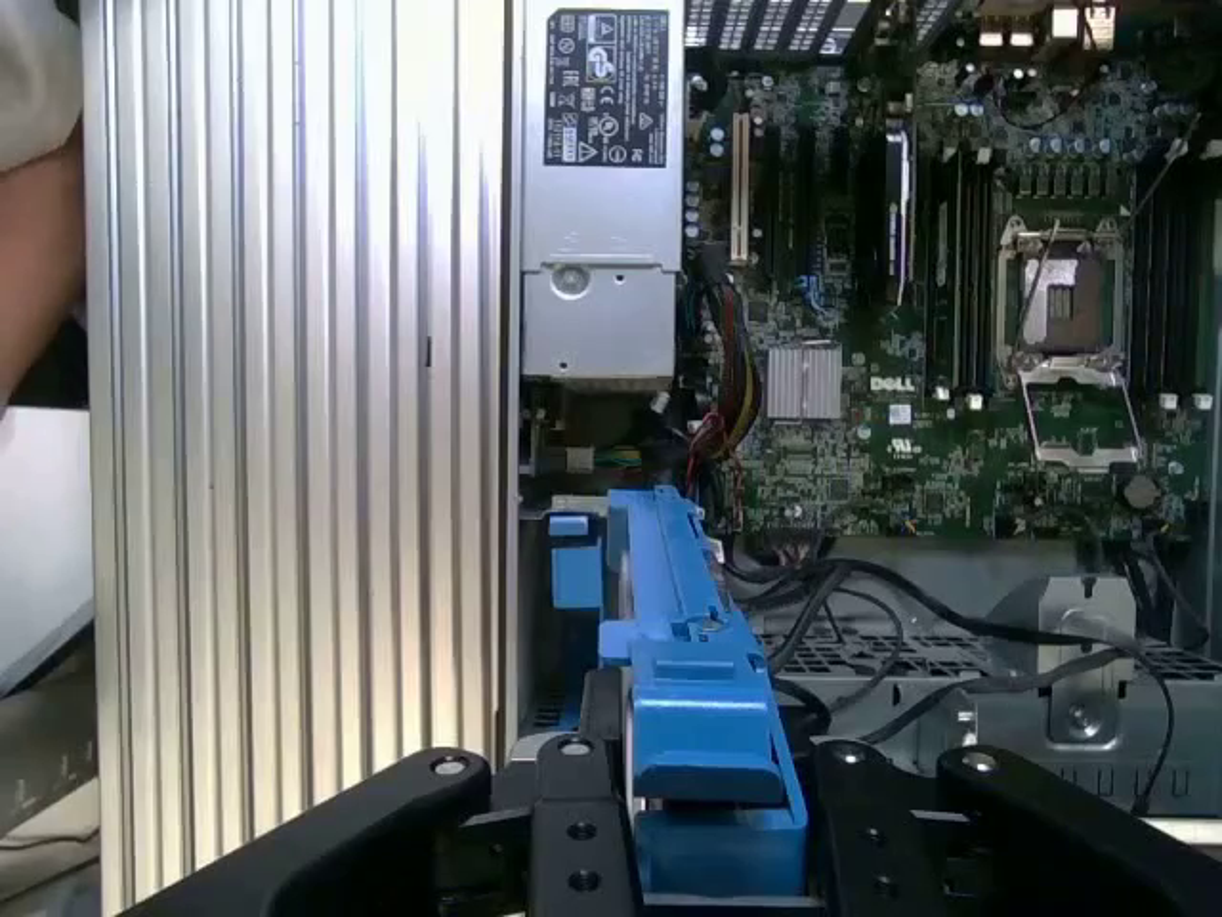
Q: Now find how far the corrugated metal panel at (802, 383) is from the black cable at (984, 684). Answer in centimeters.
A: The distance is about 19.0 centimetres.
